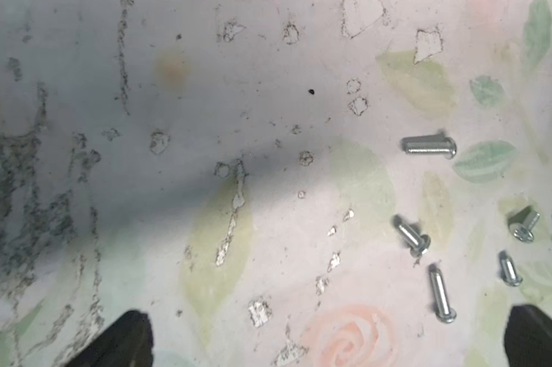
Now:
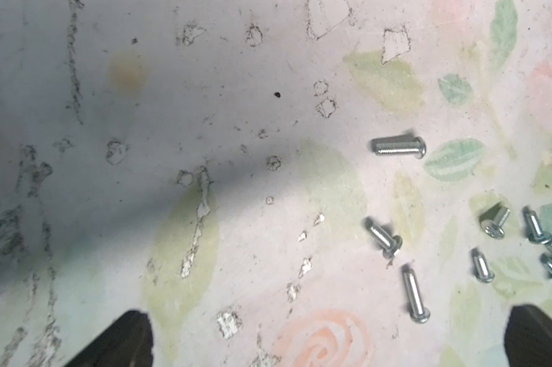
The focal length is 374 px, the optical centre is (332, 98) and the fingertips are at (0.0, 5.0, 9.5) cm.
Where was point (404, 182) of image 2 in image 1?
[433, 181]
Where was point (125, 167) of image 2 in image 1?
[166, 157]
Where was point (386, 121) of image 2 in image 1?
[417, 120]
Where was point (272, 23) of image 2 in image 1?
[309, 22]
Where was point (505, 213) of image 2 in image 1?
[534, 217]
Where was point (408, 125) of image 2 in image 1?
[439, 125]
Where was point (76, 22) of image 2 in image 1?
[126, 18]
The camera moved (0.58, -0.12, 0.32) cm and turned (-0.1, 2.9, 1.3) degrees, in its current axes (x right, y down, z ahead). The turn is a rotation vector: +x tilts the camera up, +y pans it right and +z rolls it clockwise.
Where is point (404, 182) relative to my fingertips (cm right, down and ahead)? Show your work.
In image 1: (433, 181)
Lens distortion: small
With the camera's turn undone = (433, 181) rotated by (0.1, -2.9, -1.3) degrees = (415, 177)
Parallax in x = 415 - 404 = 11 px
Pixels from centre = 415 - 332 = 83 px
Depth = (focal length * move right - pixels from centre * move ahead) / parallax = (374 * 0.58 - 83 * 0.32) / 11 = (216.92 - 26.56) / 11 = 190.36 / 11 = 17.3 cm
Right of the camera ≈ 3.3 cm
Down from the camera ≈ 3.6 cm
Offset = (right, down, depth) - fingertips = (3.3, 3.6, 17.3) - (0.0, 5.0, 9.5) = (3.3, -1.4, 7.8) cm
Between the fingers? no
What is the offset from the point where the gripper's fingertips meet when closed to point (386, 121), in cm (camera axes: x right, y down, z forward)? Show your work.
In image 1: (417, 120)
Lens distortion: small
With the camera's turn undone = (417, 120) rotated by (0.1, -2.9, -1.3) degrees = (398, 117)
Parallax in x = 398 - 386 = 12 px
Pixels from centre = 398 - 332 = 66 px
Depth = (focal length * move right - pixels from centre * move ahead) / parallax = (374 * 0.58 - 66 * 0.32) / 12 = (216.92 - 21.12) / 12 = 195.8 / 12 = 16.3 cm
Right of the camera = (x - centre x) * depth / focal length = (386 - 332) * 16.3 / 374 = 2.4 cm
Down from the camera = (y - centre y) * depth / focal length = (121 - 98) * 16.3 / 374 = 1.0 cm
Offset = (right, down, depth) - fingertips = (2.4, 1.0, 16.3) - (0.0, 5.0, 9.5) = (2.4, -4.0, 6.8) cm
Between the fingers? no
